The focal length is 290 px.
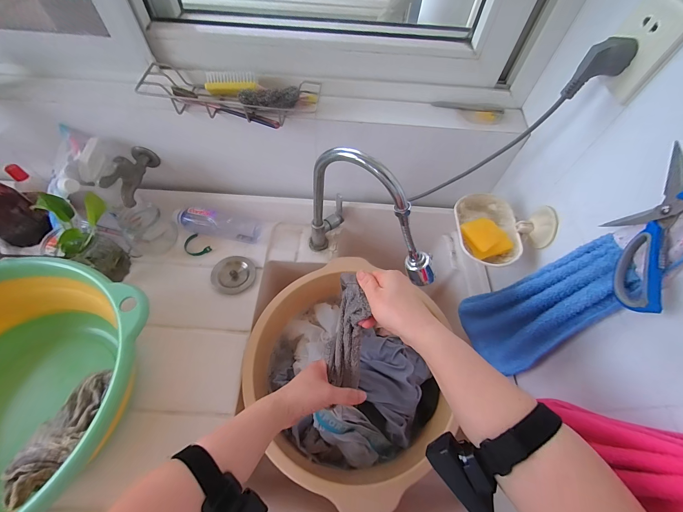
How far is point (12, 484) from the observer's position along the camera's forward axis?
357mm

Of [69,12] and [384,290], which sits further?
[69,12]

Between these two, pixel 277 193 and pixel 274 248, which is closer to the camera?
pixel 274 248

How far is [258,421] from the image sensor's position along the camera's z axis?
33.3 cm

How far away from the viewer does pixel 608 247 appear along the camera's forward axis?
1.058ft

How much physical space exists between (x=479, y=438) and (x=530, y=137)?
492 millimetres

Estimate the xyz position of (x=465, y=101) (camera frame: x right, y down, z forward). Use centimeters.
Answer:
(22.7, -28.4, 52.8)

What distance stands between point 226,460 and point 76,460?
0.165 meters

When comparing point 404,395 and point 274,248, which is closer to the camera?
point 404,395

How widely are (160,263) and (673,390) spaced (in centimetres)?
78.3

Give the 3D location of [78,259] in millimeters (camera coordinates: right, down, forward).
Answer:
(-451, 6, 492)

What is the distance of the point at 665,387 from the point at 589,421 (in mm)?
77

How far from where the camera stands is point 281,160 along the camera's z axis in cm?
71.3

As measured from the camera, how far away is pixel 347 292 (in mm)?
404

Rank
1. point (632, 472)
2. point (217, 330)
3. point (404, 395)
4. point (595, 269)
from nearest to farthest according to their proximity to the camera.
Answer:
point (632, 472) < point (595, 269) < point (404, 395) < point (217, 330)

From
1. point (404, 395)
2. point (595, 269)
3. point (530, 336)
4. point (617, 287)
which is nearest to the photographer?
point (617, 287)

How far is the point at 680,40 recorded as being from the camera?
283 millimetres

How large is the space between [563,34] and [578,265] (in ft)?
1.204

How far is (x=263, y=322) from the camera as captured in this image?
0.526 m

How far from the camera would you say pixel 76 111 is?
521 mm

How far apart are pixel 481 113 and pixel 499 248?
0.253 meters

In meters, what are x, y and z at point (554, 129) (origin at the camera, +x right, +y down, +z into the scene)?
(0.335, -0.198, 0.453)

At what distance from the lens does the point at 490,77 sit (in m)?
0.500
